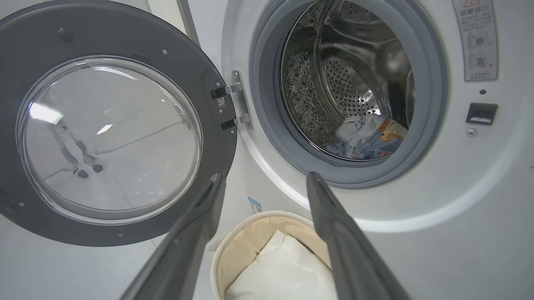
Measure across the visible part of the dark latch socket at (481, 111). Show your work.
Actual size: about 2.0 cm
Edges: (480, 124), (483, 103)
Apparent size = sqrt((483 - 480)^2 + (124 - 103)^2) = 21 px
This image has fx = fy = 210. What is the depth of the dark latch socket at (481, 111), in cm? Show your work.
Depth = focal length * actual size / apparent size = 210 * 2.0 / 21 = 20.0 cm
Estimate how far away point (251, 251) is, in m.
0.480
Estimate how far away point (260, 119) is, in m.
0.442
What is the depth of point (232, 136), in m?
0.468
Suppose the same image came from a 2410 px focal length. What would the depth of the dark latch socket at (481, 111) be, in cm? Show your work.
Depth = focal length * actual size / apparent size = 2410 * 2.0 / 21 = 229.5 cm
